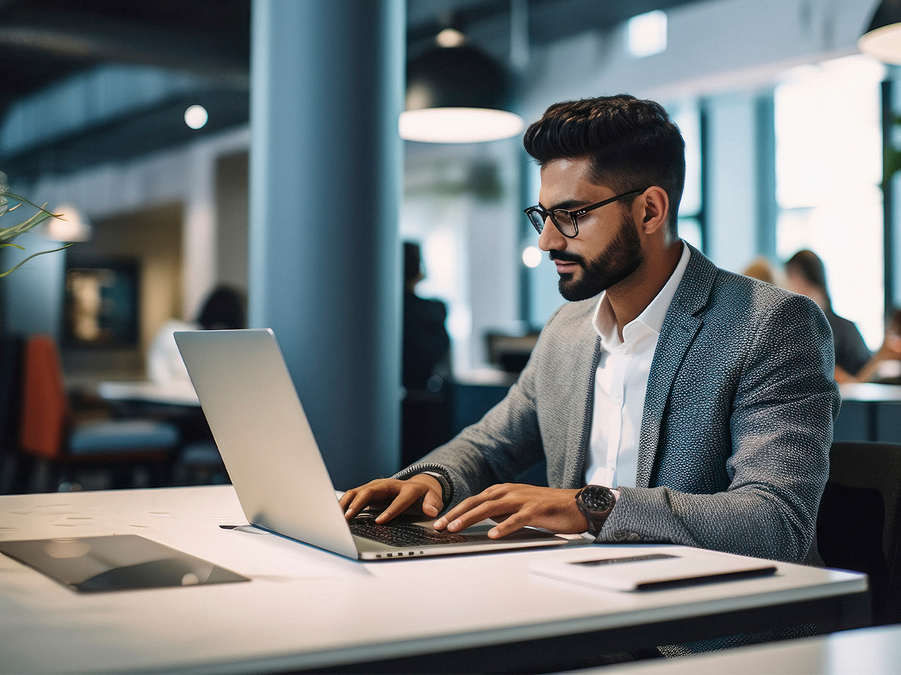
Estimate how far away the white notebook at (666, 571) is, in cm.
107.0
